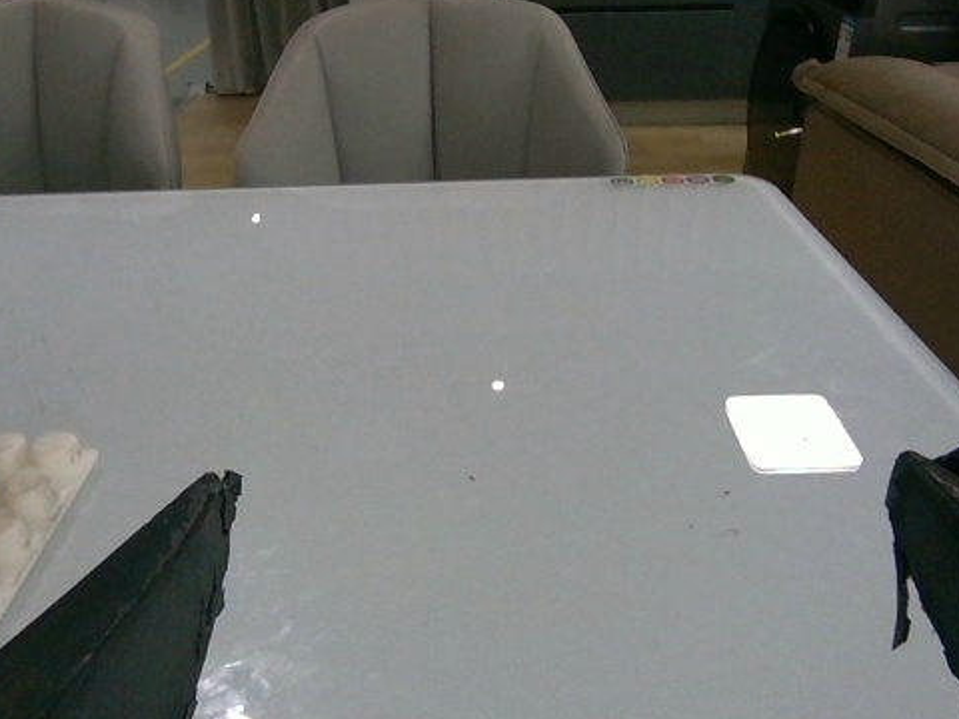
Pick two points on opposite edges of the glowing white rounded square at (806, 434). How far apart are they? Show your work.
Physical size ≈ 7.3 cm
Edges: (736, 434), (848, 434)
Size in the image = 848 - 736 = 112 px
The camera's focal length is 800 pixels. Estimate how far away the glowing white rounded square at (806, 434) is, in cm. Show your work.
Distance = focal length · physical size / size in the image = 800 · 7.3 / 112 = 52.1 cm
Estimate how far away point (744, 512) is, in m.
0.46
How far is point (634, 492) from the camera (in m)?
0.47
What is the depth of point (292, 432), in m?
0.53
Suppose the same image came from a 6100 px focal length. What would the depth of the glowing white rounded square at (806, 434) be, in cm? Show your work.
Distance = focal length · physical size / size in the image = 6100 · 7.3 / 112 = 397.6 cm
